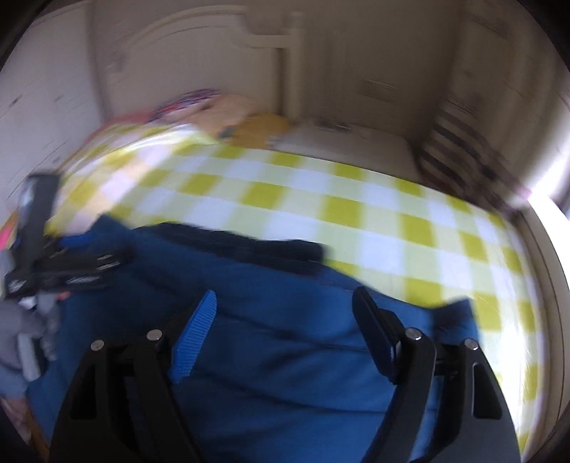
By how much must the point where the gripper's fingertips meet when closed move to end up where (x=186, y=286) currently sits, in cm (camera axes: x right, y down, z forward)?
(-8.6, 0.7, 4.4)

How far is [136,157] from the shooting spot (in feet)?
1.204

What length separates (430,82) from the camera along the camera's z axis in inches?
24.15

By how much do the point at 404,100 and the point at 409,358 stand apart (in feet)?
3.455

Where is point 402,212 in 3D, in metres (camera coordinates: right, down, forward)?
(0.169, -0.034, 0.285)

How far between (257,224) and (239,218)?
0.027 meters

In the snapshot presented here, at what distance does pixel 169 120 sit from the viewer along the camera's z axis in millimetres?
713

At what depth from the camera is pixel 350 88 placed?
789 mm

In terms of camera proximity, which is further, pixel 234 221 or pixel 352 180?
pixel 352 180

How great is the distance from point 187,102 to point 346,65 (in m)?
0.714

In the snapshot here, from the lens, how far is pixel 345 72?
73.9 centimetres

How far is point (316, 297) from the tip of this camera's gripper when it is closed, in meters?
0.048

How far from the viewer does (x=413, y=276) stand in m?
0.218

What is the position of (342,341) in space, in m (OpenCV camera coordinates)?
(0.043, 0.079, 0.147)

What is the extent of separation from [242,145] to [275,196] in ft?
1.788

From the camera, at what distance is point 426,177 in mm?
660

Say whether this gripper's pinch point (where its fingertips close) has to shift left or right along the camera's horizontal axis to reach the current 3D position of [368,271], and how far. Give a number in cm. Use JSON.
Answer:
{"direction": "right", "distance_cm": 9.0}

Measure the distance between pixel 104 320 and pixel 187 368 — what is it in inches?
5.66

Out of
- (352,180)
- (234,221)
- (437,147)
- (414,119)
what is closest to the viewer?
(234,221)

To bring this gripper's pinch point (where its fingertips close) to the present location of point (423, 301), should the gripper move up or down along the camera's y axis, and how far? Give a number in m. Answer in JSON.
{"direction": "down", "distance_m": 0.034}

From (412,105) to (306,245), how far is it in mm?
954

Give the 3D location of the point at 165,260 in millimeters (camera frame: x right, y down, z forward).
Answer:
(-115, 23, 190)

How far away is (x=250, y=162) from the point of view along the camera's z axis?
377mm

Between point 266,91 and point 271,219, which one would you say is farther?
point 266,91

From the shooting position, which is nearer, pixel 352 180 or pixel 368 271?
pixel 368 271

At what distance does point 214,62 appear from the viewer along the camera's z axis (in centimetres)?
83.3

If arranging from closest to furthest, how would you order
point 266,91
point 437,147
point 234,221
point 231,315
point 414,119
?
point 231,315 → point 234,221 → point 437,147 → point 414,119 → point 266,91
